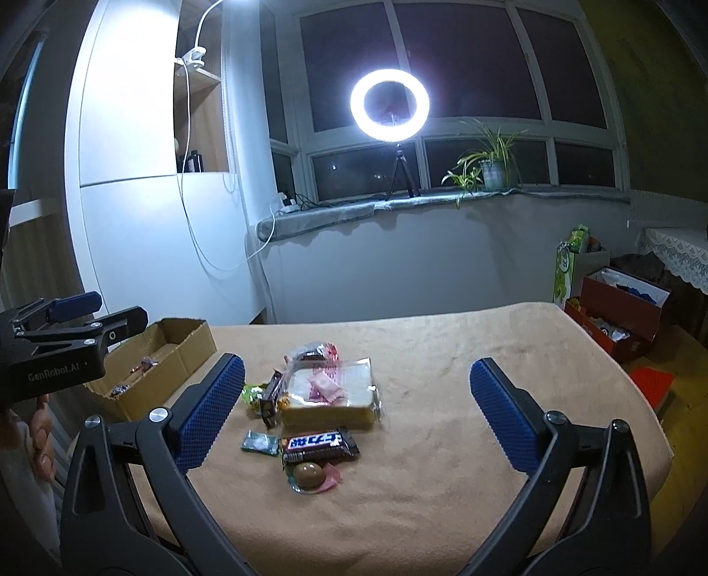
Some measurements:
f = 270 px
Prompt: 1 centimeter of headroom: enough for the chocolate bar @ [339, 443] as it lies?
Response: no

